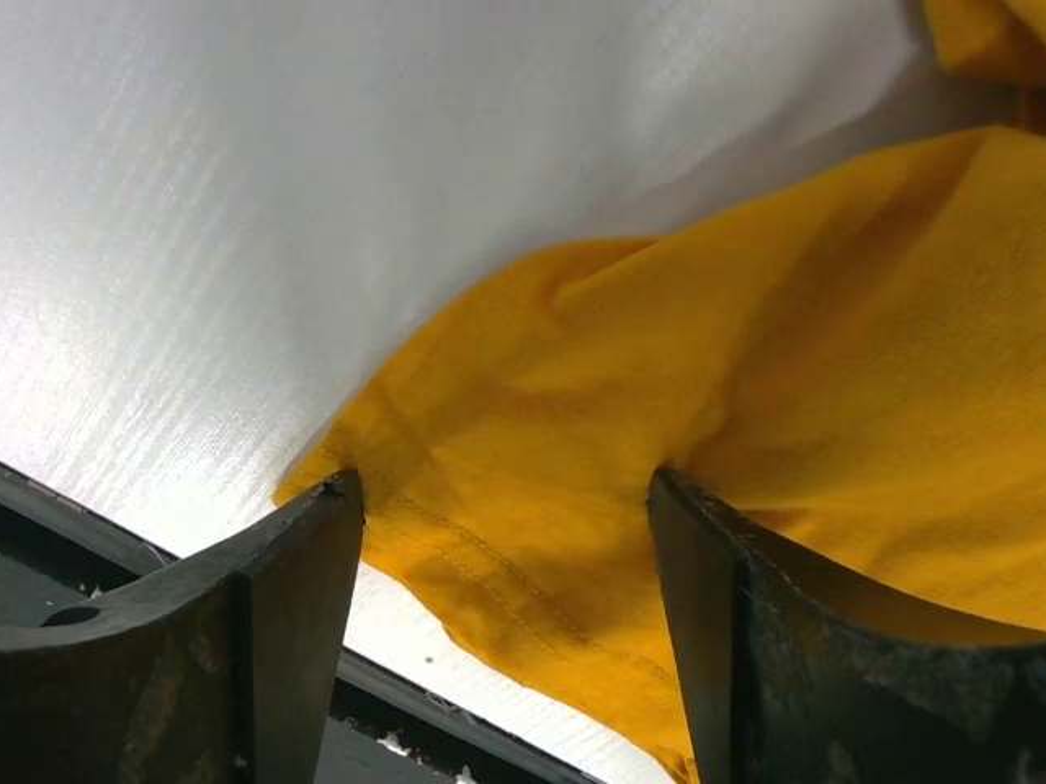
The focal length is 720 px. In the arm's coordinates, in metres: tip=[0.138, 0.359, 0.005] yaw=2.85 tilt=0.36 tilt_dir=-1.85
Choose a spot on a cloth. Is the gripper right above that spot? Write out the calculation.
Cloth: pixel (893, 350)
Going straight down, the gripper lands at: (500, 478)
Offset right in the image ≈ 0.067 m
Offset up in the image ≈ 0.036 m
Image right, in the arm's axes = (cos(yaw), sin(yaw)) = (cos(2.85), sin(2.85)) = (-0.958, 0.287)
Image up, in the arm's axes = (-sin(yaw), cos(yaw)) = (-0.287, -0.958)
Move = offset right · image right + offset up · image up = 0.067 · (-0.958, 0.287) + 0.036 · (-0.287, -0.958) = (-0.075, -0.015) m
Goal = tip + move = (0.138, 0.359) + (-0.075, -0.015) = (0.063, 0.344) m
Distance to move = √((-0.075)² + (-0.015)²) = 0.076 m
Lined up (within 0.02 m)? 0.076 ≥ 0.02, so no
